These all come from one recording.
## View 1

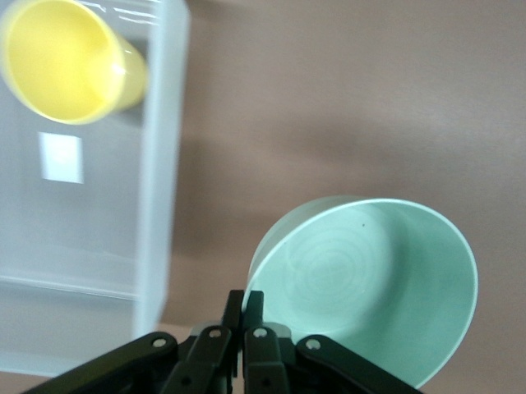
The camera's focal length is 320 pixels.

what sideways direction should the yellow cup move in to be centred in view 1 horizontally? right
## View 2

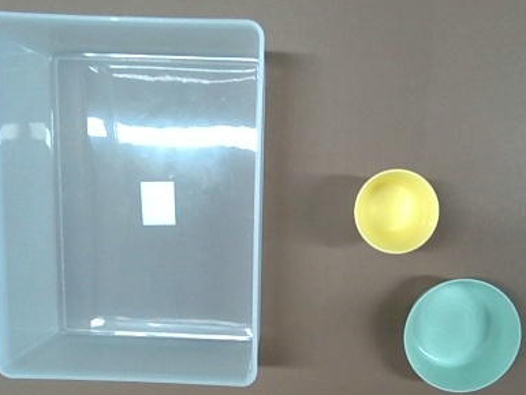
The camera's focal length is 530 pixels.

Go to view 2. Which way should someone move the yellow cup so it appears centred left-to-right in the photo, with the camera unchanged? left
